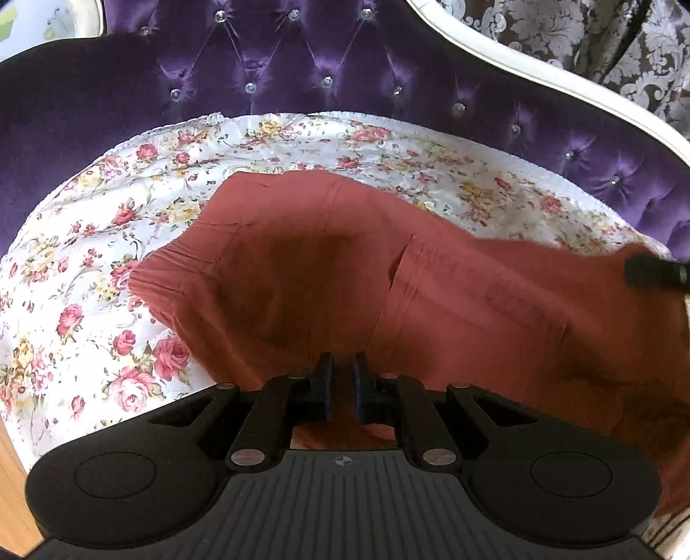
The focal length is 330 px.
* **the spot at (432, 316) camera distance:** 16 centimeters
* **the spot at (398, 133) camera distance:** 38 centimeters
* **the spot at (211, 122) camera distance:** 36 centimeters
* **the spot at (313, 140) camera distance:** 35 centimeters
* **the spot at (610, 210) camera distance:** 38 centimeters
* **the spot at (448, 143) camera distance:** 39 centimeters
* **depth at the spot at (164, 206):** 24 centimeters
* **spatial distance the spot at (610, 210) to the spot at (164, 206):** 60 centimeters
